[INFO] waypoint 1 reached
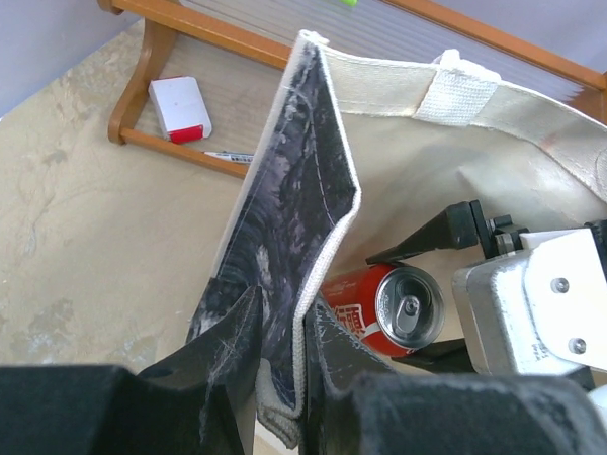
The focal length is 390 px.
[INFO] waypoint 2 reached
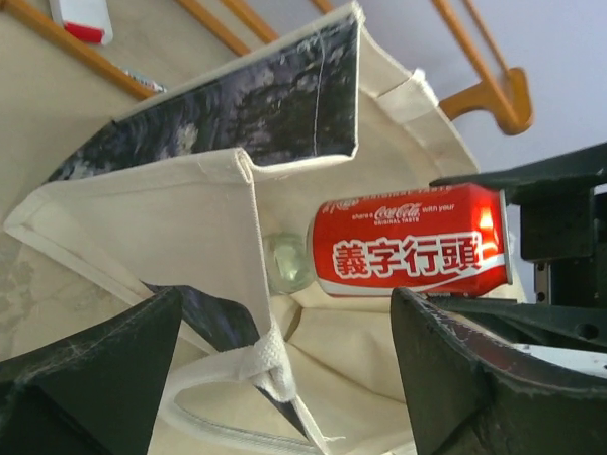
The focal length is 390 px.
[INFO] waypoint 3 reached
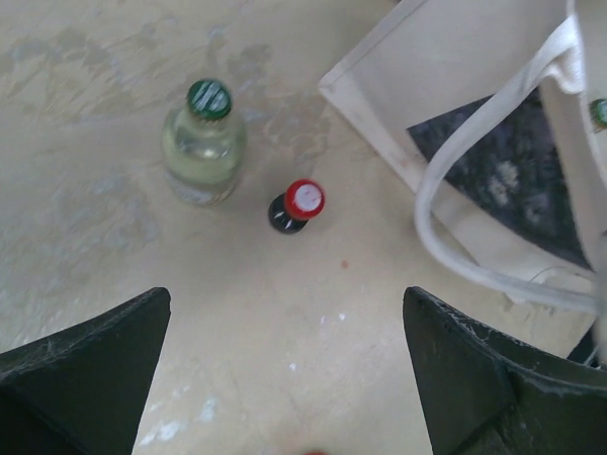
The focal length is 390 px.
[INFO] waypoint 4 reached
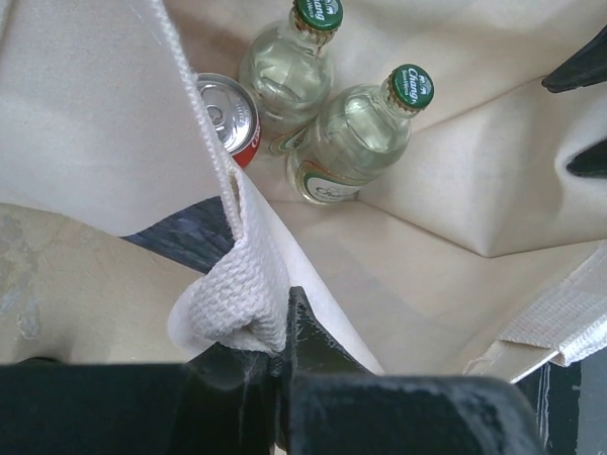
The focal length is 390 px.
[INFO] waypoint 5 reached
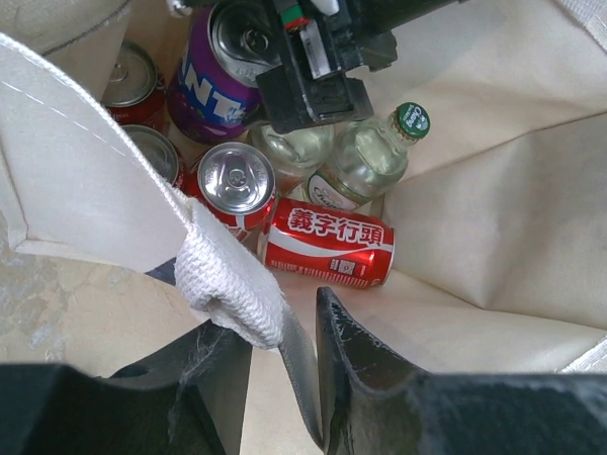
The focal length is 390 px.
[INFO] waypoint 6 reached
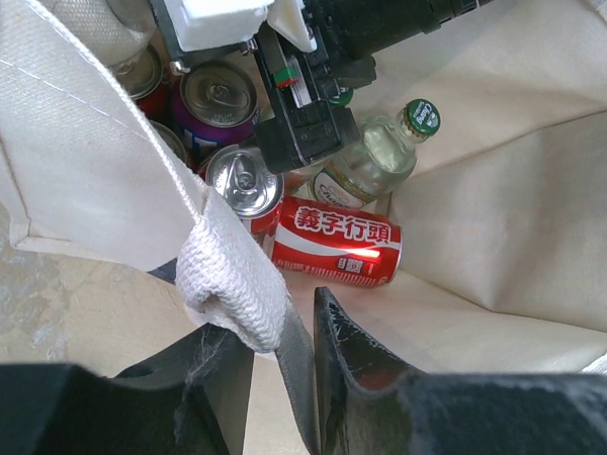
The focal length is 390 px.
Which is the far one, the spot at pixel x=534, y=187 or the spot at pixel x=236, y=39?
The spot at pixel x=534, y=187.
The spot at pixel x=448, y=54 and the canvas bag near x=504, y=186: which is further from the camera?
The canvas bag near x=504, y=186.
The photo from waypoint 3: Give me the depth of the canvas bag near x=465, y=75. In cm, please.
30.0cm.
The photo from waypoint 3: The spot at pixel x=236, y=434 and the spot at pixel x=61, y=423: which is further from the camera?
The spot at pixel x=236, y=434.
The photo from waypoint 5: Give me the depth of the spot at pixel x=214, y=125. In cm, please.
25.6cm.
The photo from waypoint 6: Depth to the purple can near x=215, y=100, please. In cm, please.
27.8cm.
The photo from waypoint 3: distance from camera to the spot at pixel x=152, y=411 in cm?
34.7cm.
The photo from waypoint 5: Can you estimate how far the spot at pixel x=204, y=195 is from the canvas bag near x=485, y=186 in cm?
22.3cm.
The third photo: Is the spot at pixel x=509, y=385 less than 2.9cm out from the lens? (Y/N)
N.
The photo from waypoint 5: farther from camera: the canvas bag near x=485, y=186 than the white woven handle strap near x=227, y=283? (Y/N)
Y.
